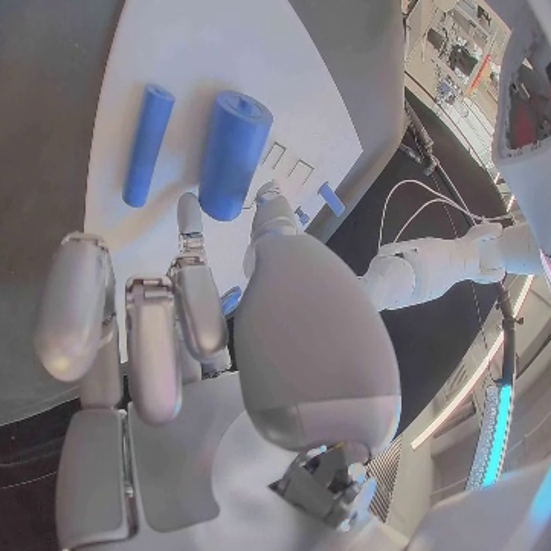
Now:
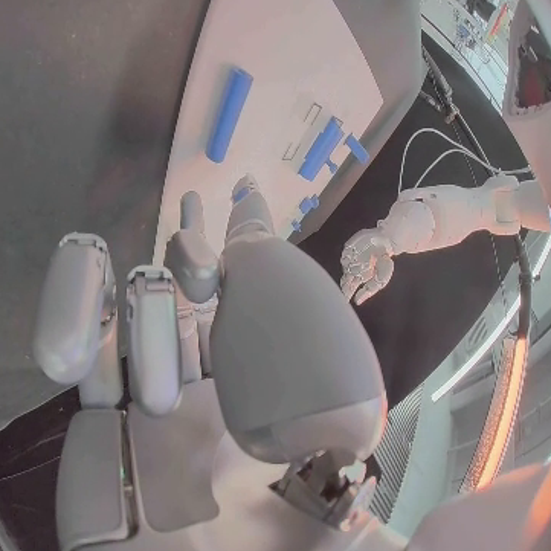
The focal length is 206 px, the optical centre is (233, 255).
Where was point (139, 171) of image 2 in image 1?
[48, 211]
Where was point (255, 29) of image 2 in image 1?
[186, 38]
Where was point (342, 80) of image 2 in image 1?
[314, 120]
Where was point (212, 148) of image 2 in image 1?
[128, 190]
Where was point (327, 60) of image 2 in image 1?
[293, 92]
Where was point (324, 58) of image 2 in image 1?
[289, 89]
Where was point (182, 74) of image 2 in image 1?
[89, 94]
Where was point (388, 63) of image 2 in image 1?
[368, 108]
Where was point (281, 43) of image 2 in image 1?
[227, 61]
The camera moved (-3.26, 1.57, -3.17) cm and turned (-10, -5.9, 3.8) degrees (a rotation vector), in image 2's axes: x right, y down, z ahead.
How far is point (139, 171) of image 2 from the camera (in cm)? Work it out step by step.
Match in image 1: (48, 211)
Lens distortion: too large to triangulate
Depth ≈ 12.3 cm
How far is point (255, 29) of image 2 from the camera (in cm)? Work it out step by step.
Match in image 1: (186, 38)
Lens distortion: too large to triangulate
Depth ≈ 9.2 cm
